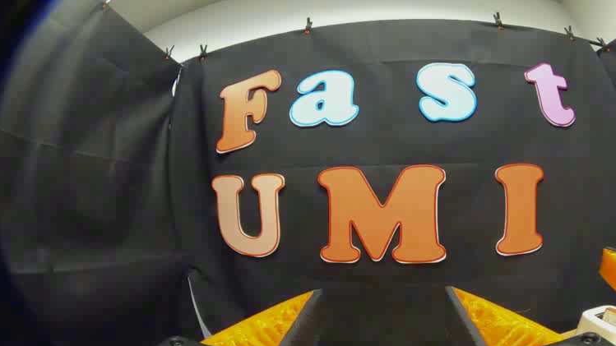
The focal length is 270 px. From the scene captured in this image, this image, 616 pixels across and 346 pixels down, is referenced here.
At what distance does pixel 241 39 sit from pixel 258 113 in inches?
21.61

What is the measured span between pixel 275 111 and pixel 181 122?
49.7cm

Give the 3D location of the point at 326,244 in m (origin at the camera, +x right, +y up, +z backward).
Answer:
(0.049, -0.236, -0.742)

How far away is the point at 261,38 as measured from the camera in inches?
41.20

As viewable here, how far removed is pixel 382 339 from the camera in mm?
634

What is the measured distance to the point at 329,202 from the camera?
0.749 meters

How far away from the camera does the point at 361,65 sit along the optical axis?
32.55 inches

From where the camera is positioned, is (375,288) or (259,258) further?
(259,258)

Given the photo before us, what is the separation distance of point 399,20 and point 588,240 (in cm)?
108.1

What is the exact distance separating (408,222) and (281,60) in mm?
826

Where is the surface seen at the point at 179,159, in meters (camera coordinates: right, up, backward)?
(-0.563, 0.070, -1.043)

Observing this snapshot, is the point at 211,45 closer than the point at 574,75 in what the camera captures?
No

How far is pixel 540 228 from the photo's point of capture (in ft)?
1.575

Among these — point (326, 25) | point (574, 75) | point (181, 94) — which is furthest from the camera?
point (181, 94)

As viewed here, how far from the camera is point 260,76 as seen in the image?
985mm

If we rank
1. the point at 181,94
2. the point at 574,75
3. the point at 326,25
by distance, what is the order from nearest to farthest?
1. the point at 574,75
2. the point at 326,25
3. the point at 181,94

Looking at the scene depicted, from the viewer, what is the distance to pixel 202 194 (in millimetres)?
1017

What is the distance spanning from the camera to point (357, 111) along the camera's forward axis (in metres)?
0.784

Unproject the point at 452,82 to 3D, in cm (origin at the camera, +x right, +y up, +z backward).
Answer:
(43.0, 33.1, -68.1)

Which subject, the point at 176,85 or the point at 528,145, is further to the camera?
the point at 176,85

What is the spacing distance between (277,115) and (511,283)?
0.964 m

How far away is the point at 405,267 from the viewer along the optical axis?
63.8cm

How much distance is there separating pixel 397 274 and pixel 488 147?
485 mm
